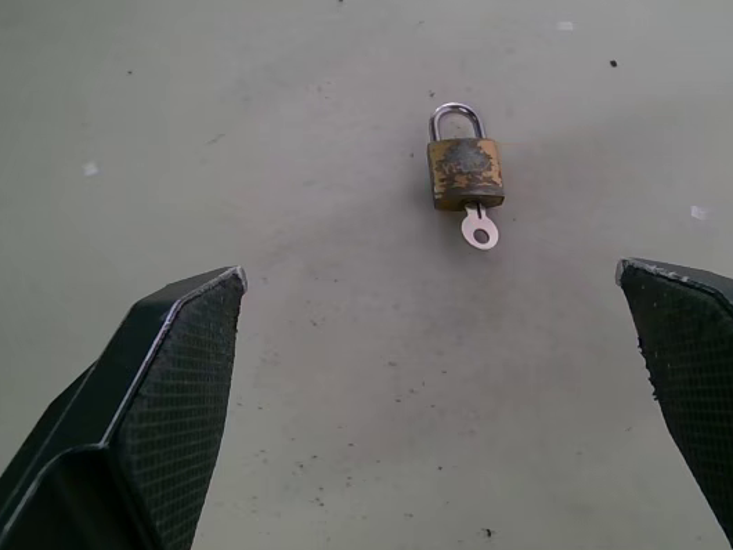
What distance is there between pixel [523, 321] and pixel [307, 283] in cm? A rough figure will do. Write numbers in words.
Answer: seven centimetres
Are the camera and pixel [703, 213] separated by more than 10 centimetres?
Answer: yes
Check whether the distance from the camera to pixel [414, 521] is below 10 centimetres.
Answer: no
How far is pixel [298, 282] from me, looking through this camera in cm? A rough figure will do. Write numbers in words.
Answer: eighteen centimetres
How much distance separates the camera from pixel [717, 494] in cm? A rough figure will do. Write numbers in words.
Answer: seven centimetres
